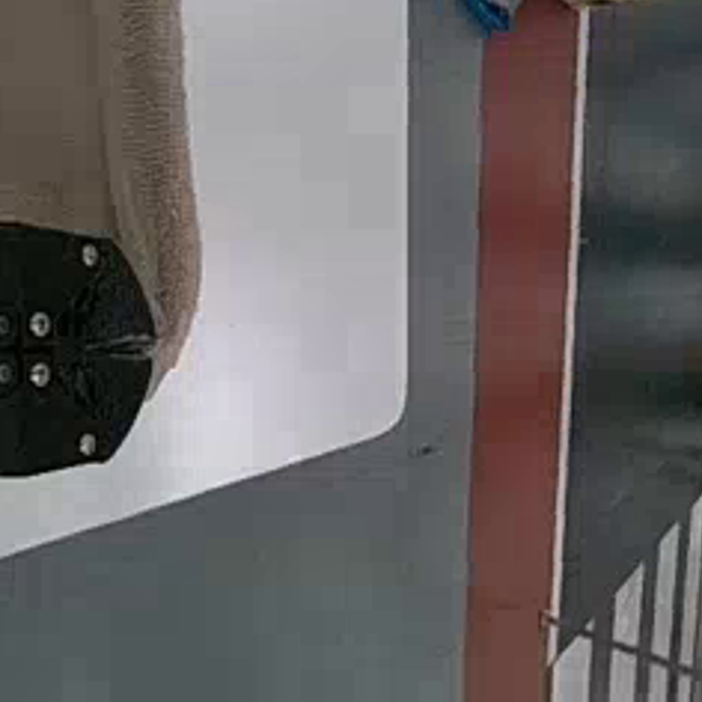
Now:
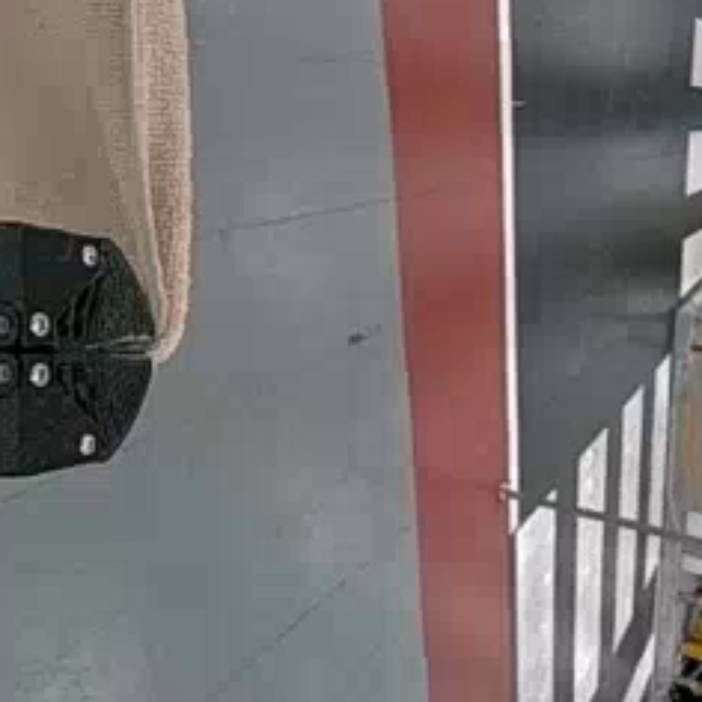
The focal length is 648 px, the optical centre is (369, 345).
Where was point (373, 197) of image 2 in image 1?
[456, 318]
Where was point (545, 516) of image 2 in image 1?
[583, 647]
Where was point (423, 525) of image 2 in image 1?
[469, 646]
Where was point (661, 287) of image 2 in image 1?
[700, 423]
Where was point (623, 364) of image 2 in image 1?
[662, 498]
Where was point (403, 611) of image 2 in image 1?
out of view
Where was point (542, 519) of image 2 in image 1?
[579, 650]
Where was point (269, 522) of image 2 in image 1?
[334, 626]
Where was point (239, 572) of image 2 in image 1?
[302, 676]
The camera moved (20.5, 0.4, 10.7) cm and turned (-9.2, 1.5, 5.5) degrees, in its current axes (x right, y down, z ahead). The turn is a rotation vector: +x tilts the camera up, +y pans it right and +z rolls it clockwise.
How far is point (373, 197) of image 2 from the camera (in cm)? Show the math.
Same point in image 1: (456, 318)
Lens distortion: small
With the camera's turn undone = (456, 318) rotated by (9.2, -1.5, -5.5) degrees = (432, 205)
Disparity in x = 432 − 373 = 59 px
Pixels from centre = 432 − 369 = 63 px
Depth = (focal length × move right − pixels from centre × move ahead) / disparity = (648 × 20.5 − 63 × 10.7) / 59 = (13284 − 674.1) / 59 = 12609.9 / 59 = 213.7 cm
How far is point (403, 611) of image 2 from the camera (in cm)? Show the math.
Same point in image 1: out of view, so can't triangulate
Depth by eye ≈ 255.2 cm
